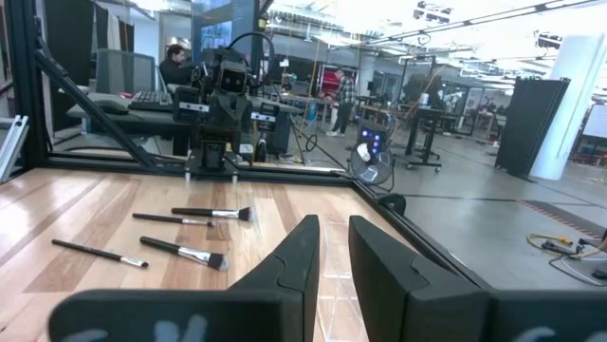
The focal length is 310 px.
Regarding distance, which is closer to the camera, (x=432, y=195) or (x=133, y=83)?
(x=133, y=83)

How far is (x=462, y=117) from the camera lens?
505.0 cm

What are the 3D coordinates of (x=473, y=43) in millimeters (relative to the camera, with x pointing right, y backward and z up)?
(2719, -4907, 2067)

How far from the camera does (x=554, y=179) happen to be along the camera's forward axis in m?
5.139

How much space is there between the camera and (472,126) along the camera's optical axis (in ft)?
16.943

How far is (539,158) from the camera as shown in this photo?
4.810 meters

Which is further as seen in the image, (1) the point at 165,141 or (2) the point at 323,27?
(2) the point at 323,27

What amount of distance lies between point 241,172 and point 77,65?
151.90 inches

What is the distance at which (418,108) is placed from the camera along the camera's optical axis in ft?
15.615

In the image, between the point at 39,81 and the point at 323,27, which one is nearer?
the point at 39,81

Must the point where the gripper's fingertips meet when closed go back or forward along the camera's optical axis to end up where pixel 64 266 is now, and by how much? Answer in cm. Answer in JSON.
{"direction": "forward", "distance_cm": 25.9}

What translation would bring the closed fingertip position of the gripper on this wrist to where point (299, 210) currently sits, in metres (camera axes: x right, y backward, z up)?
(-0.021, -0.524, -0.059)

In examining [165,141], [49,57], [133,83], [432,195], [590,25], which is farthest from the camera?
[590,25]

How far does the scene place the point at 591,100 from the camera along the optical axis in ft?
14.852

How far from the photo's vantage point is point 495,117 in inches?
199.01

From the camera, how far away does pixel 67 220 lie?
0.465 meters

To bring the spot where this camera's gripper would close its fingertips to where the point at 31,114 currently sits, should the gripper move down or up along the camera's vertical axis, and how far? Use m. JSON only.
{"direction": "up", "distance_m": 0.134}

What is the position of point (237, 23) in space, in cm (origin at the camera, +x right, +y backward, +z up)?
(-22.4, -103.5, 50.1)

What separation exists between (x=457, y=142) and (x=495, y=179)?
95.3 cm

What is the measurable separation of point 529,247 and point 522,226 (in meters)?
0.507

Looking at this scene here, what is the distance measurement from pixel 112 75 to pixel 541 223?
4.485 m

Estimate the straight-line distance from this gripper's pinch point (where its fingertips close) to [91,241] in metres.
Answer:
0.446

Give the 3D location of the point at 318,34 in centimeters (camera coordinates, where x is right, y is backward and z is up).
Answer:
(22.4, -491.6, 219.5)

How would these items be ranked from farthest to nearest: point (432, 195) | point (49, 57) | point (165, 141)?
1. point (432, 195)
2. point (165, 141)
3. point (49, 57)

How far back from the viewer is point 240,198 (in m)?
0.648

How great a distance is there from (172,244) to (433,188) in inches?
152.79

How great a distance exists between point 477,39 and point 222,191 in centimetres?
557.5
